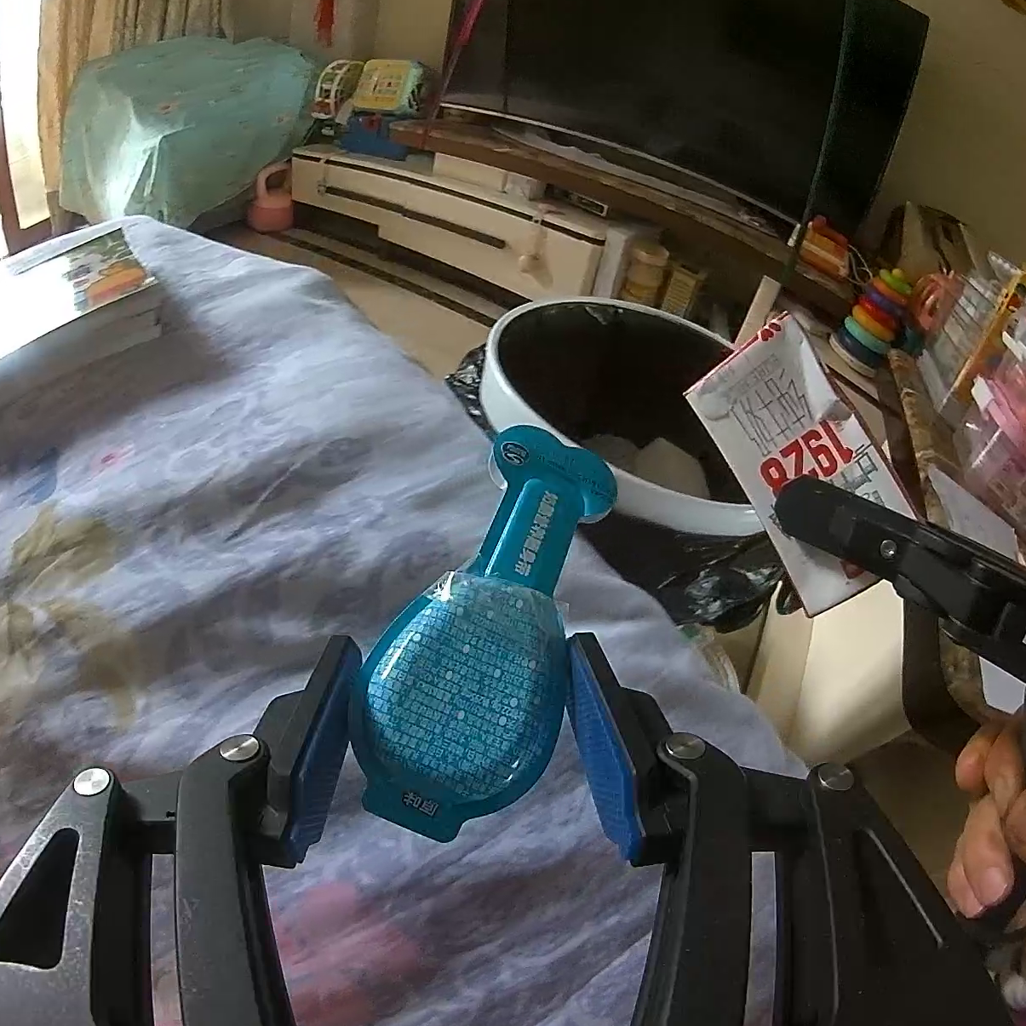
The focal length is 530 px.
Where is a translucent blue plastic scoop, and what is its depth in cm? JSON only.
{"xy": [457, 702], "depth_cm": 9.1}
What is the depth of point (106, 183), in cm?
128.3
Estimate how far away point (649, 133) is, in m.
0.987
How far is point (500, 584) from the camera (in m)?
0.105
